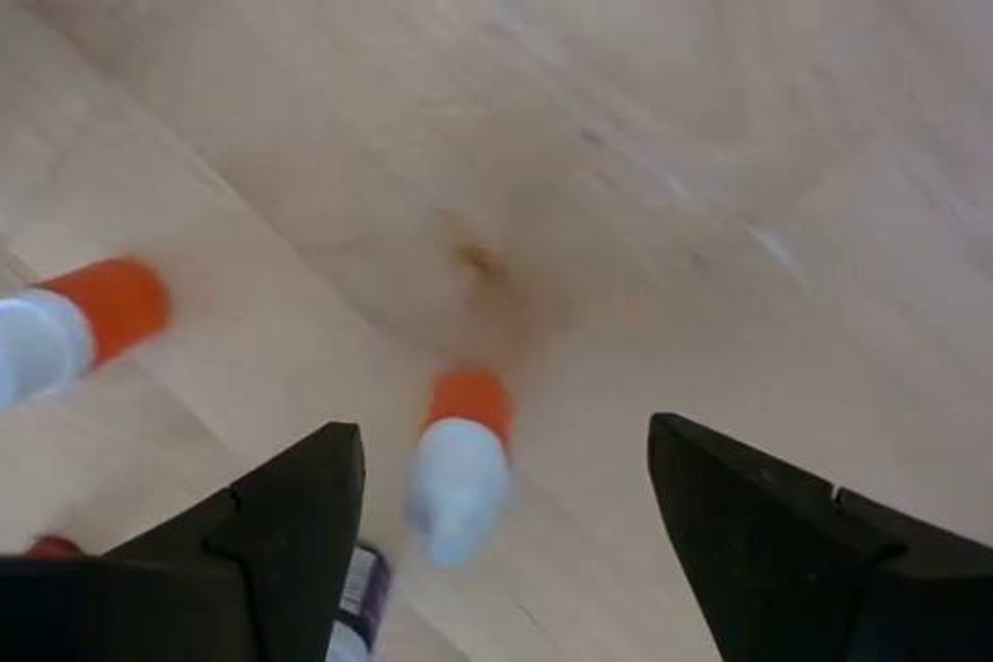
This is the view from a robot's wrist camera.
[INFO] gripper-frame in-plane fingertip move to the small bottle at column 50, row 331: left: 7.8 cm, up: 2.1 cm
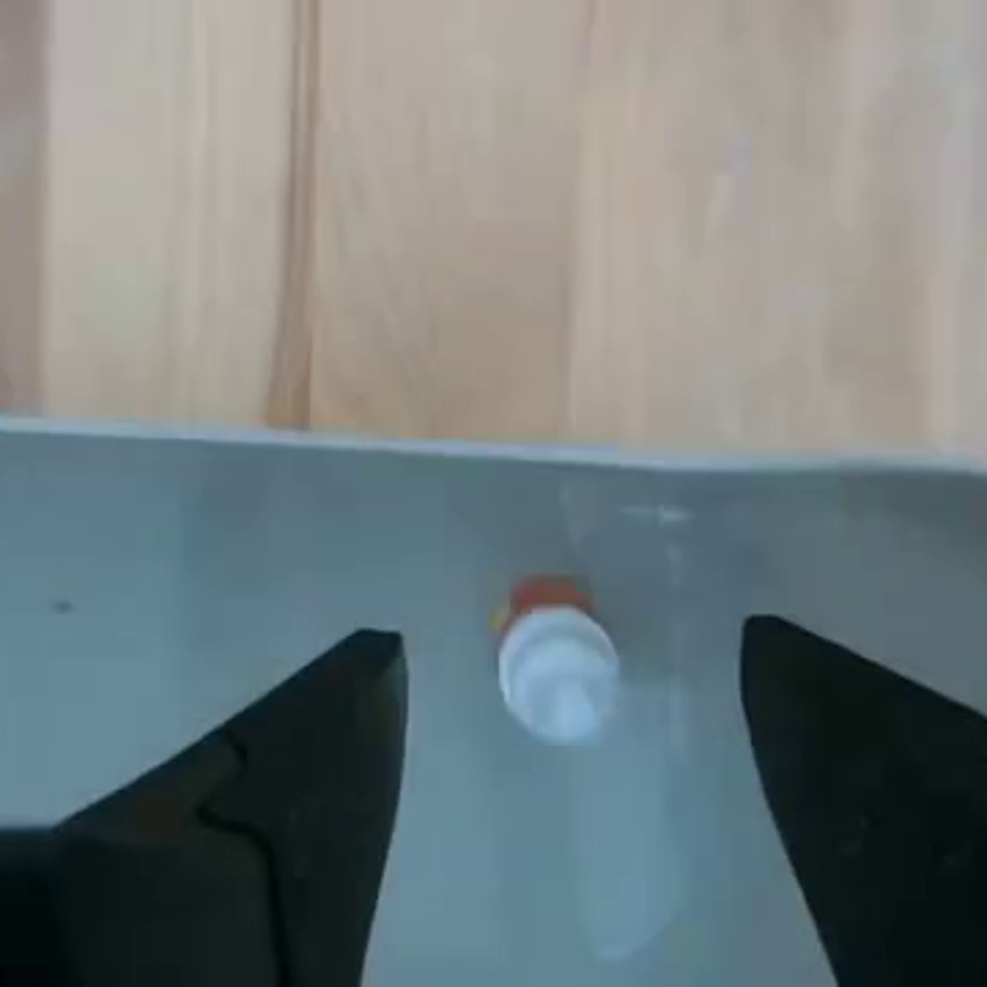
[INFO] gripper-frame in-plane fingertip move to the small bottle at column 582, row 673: right: 0.2 cm, down: 1.2 cm
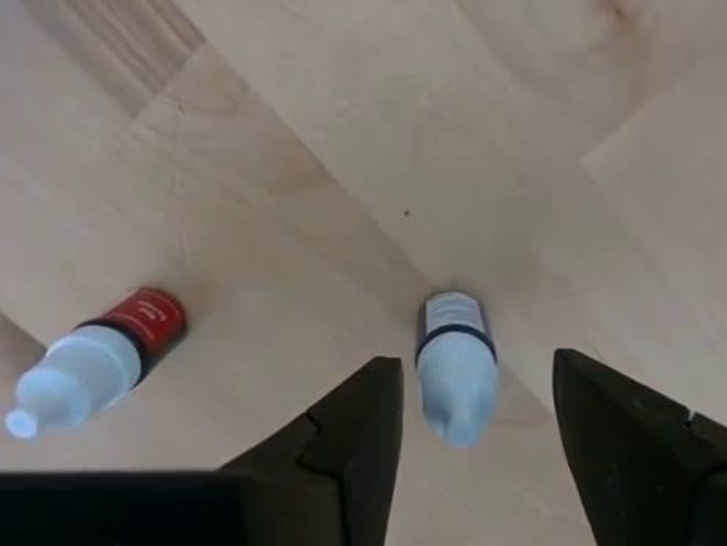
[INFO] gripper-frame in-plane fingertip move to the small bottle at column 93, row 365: left: 7.8 cm, up: 0.4 cm
